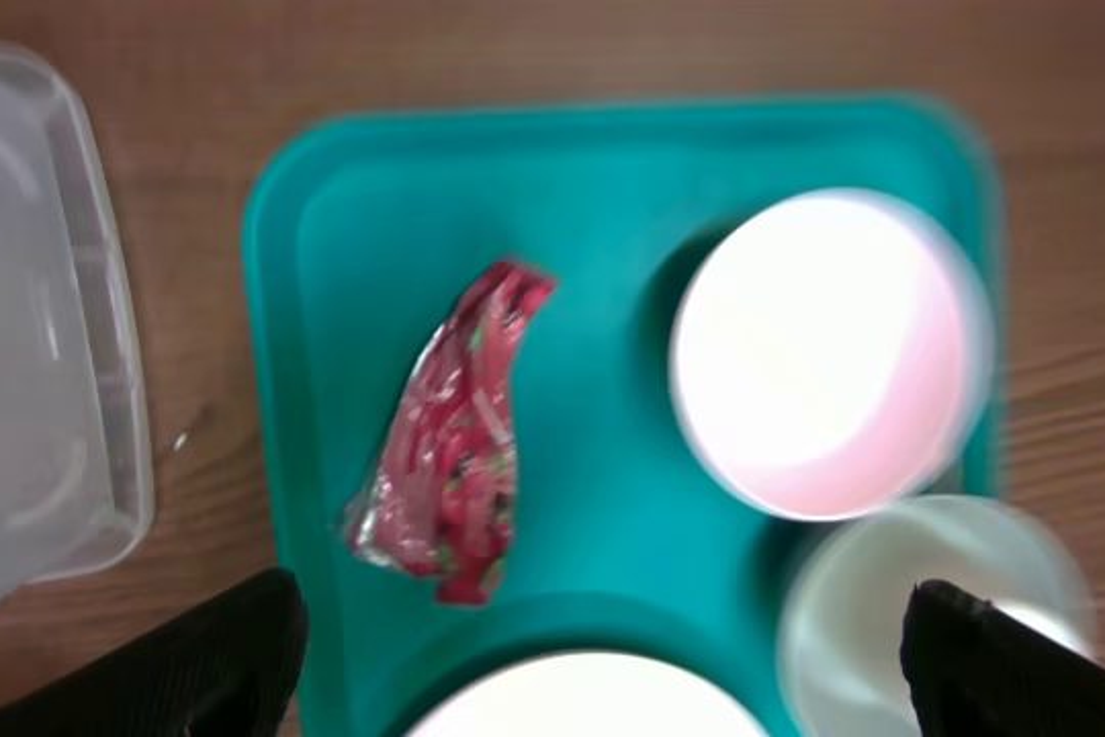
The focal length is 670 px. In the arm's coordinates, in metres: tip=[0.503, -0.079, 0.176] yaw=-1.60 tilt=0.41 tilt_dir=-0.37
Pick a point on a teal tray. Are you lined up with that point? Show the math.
Teal tray: pixel (594, 191)
Where the gripper would land: (544, 419)
Offset right in the picture ≈ 0.021 m
Offset up in the picture ≈ 0.095 m
Picture right, in the arm's axes = (cos(yaw), sin(yaw)) = (cos(-1.60), sin(-1.60)) = (-0.029, -1.000)
Picture up, in the arm's axes = (-sin(yaw), cos(yaw)) = (1.000, -0.029)
Move = offset right * picture right + offset up * picture up = 0.021 * (-0.029, -1.000) + 0.095 * (1.000, -0.029) = (0.094, -0.024) m
Goal = tip + move = (0.503, -0.079) + (0.094, -0.024) = (0.597, -0.103) m
Length of the move = sqrt(0.094^2 + (-0.024)^2) = 0.097 m
Lined up (within 0.02 m)? 0.097 >= 0.02, so no
